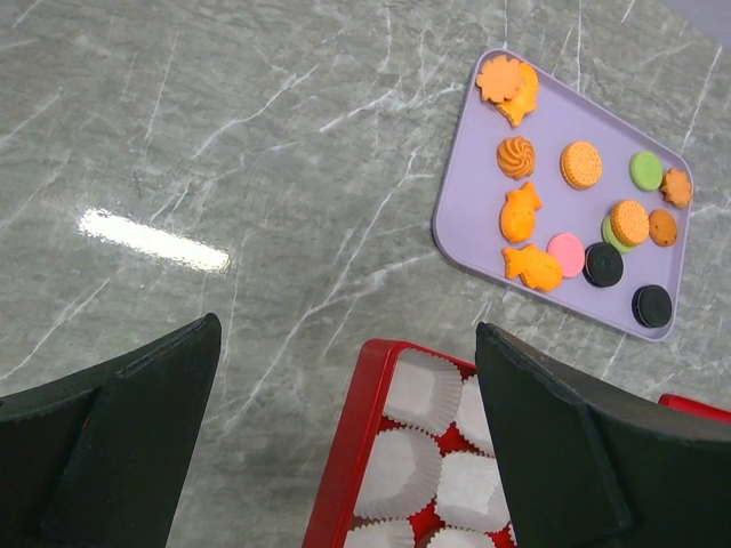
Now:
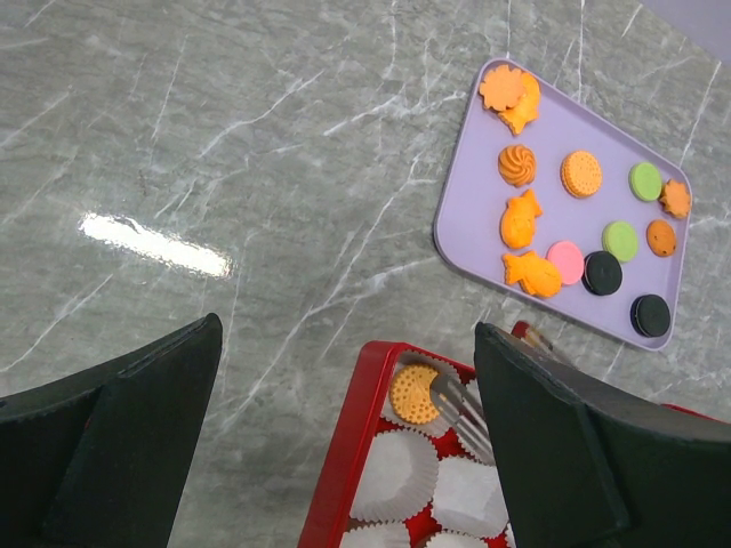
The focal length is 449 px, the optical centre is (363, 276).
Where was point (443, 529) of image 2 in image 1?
[447, 525]
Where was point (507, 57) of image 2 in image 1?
[505, 47]
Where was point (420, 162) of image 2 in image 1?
[418, 157]
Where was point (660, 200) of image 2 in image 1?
[661, 189]
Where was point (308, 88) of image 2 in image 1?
[303, 84]
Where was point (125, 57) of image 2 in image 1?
[115, 57]
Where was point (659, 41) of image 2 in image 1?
[659, 27]
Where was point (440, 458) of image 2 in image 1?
[443, 454]
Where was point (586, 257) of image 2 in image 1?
[587, 249]
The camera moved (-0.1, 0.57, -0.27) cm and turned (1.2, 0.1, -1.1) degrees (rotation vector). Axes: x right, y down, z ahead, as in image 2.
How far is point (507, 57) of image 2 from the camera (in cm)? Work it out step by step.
Match in image 1: (505, 47)
Lens distortion: small
Corrected for the turn = (505, 47) rotated by (-1.2, -0.1, 1.1) degrees = (507, 62)
Shift in y = 62 - 57 = 5 px, too small to triangulate
Depth ≈ 45.6 cm
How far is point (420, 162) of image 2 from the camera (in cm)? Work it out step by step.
Match in image 1: (418, 157)
Lens distortion: small
Corrected for the turn = (418, 157) rotated by (-1.2, -0.1, 1.1) degrees = (419, 168)
Shift in y = 168 - 162 = 6 px, too small to triangulate
Depth ≈ 40.5 cm
